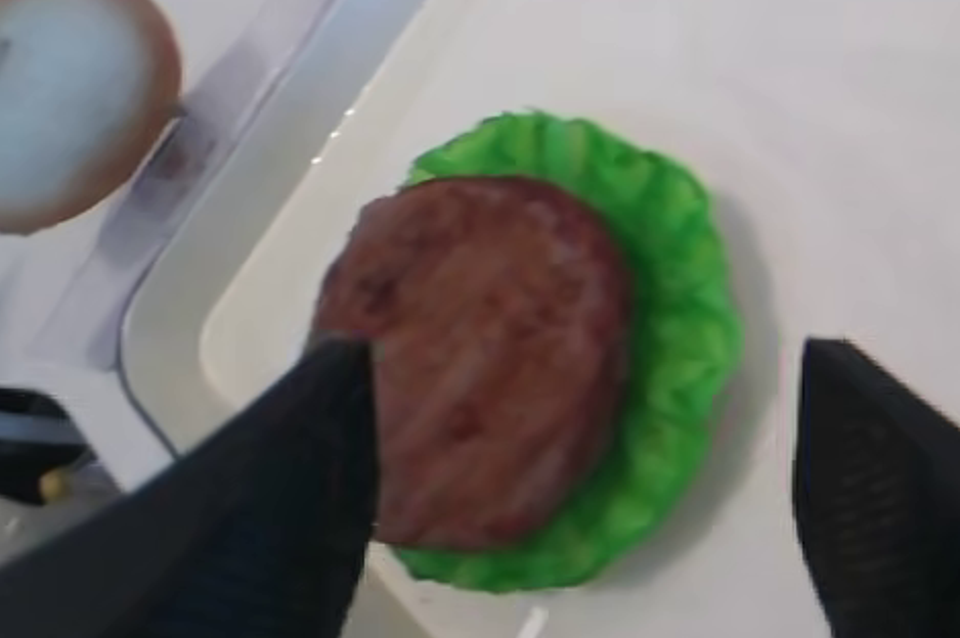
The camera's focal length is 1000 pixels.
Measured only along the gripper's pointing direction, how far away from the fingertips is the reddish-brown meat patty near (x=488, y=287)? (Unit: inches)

The forward offset of the reddish-brown meat patty near (x=488, y=287) from the gripper's fingertips along the approach axis is 3.9 inches.

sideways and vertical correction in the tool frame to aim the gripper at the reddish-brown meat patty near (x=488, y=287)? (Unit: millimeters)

The in-plane displacement from the gripper axis to the reddish-brown meat patty near (x=488, y=287) amounts to 22 millimeters to the left and 34 millimeters down.

